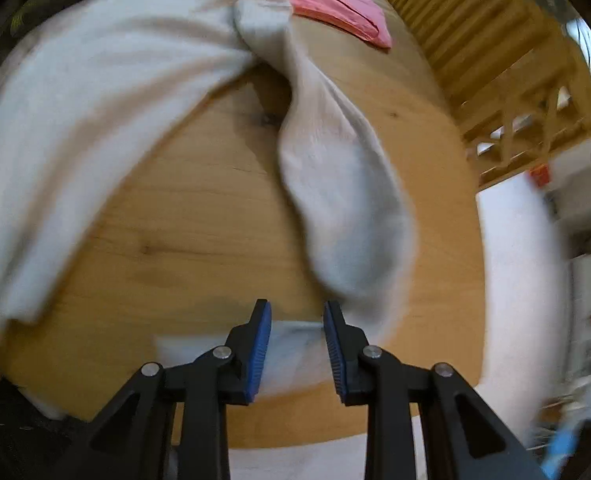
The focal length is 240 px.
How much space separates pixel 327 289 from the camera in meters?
0.147

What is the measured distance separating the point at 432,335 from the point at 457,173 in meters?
0.184

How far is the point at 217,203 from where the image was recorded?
0.139 metres

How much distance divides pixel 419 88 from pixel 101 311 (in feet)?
1.311

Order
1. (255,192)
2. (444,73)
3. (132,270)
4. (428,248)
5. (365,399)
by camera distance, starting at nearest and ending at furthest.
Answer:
(365,399) → (132,270) → (255,192) → (428,248) → (444,73)

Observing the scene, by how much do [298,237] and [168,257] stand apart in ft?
0.259

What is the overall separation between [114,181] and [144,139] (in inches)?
1.35

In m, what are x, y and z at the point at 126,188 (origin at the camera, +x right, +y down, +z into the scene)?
(-0.104, -0.032, 0.122)

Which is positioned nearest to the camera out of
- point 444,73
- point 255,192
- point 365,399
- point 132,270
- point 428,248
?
point 365,399

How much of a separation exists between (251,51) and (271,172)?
0.121m

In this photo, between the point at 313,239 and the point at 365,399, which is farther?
the point at 313,239

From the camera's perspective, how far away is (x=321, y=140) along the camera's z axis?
0.166 meters

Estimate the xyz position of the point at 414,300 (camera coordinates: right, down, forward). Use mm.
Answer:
(97, 50, 179)

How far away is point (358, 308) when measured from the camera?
14.2cm

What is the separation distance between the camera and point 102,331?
0.101m

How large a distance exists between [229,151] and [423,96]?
0.882ft

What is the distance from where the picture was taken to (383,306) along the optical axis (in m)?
0.141

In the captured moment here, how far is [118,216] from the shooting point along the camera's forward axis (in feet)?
0.384

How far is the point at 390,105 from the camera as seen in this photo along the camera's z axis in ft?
0.709

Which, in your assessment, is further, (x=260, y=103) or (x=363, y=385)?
(x=260, y=103)

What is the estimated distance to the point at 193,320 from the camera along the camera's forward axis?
4.76 inches

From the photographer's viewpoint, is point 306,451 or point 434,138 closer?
point 306,451

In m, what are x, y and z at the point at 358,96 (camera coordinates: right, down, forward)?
(0.062, -0.141, 0.204)
